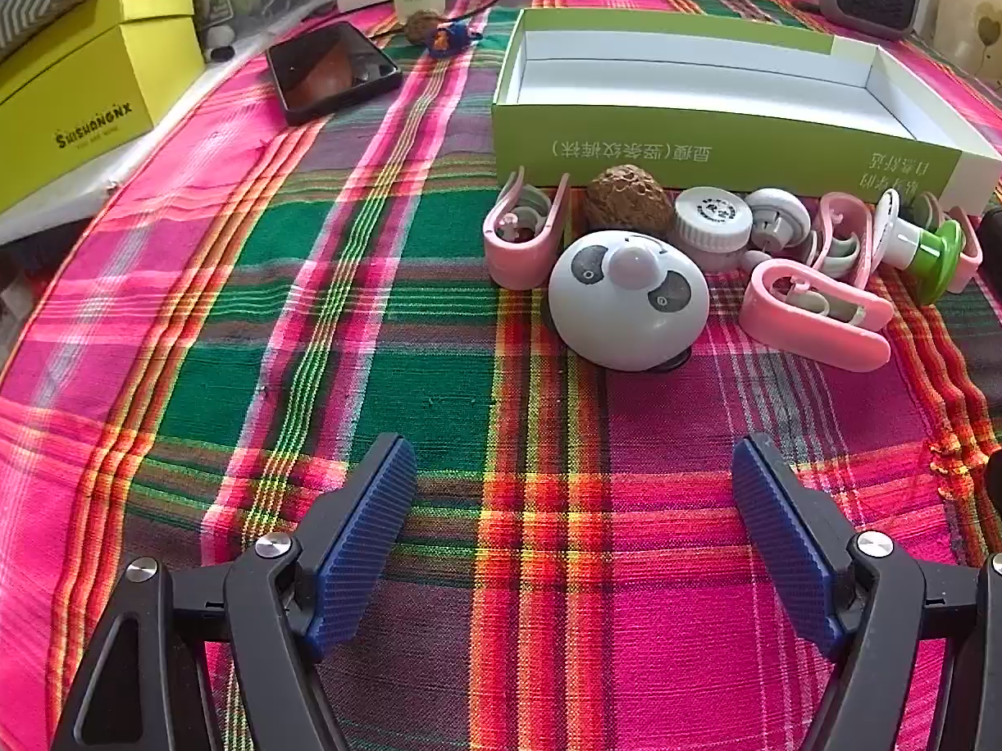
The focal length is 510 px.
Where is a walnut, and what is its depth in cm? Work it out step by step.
Pixel: (626, 197)
Edge pixels: (586, 194), (672, 204)
Size in the image = √((672 - 586)² + (204 - 194)²) = 87 px
True size ≈ 2.7 cm
Distance from the camera = focal length · true size / size in the image = 510 · 2.7 / 87 = 15.8 cm
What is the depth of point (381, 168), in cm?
20.8
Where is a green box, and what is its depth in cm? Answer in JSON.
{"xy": [636, 91], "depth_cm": 25.1}
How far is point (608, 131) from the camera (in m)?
0.171
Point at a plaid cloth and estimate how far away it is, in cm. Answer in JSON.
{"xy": [576, 639], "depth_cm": 9.1}
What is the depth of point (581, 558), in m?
0.103
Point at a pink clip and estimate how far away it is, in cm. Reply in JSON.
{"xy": [517, 265], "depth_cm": 14.9}
